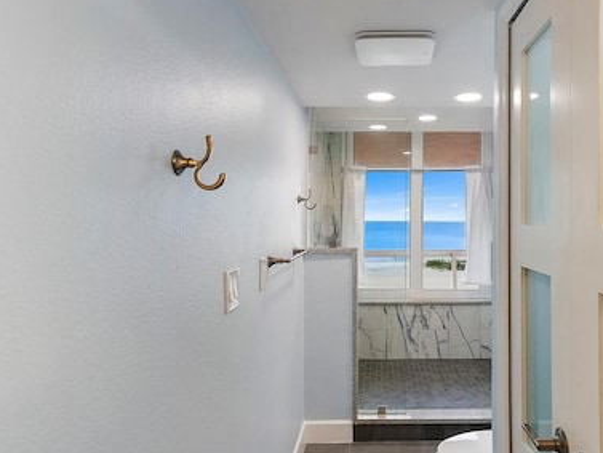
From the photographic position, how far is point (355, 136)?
14.2 ft

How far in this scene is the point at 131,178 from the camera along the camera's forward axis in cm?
97

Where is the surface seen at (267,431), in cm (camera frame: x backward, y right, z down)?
(-214, -13, 87)

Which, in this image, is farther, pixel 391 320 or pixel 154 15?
pixel 391 320

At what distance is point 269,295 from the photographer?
2.17 meters

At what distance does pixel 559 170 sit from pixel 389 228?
3.41 m

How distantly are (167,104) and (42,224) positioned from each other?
1.53ft

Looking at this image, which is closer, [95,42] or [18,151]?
[18,151]

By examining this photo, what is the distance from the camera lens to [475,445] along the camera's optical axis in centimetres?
201

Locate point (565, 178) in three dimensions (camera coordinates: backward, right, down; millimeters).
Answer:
(-945, 548, -100)

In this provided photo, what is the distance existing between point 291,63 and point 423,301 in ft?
9.00

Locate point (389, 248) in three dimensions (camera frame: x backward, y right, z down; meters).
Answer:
(-4.39, 0.81, 0.20)

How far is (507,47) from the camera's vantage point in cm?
139

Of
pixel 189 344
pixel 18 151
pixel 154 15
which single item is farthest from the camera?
pixel 189 344

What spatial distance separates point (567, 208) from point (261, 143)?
1307 millimetres

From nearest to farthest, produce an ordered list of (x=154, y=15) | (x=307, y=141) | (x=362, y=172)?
(x=154, y=15)
(x=307, y=141)
(x=362, y=172)

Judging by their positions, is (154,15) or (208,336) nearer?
(154,15)

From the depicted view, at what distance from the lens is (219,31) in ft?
4.78

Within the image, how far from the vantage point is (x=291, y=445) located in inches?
107

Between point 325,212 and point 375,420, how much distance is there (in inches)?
69.7

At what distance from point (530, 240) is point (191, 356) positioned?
0.90m

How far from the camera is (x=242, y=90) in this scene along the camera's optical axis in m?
1.72

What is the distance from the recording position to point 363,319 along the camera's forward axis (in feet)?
14.4
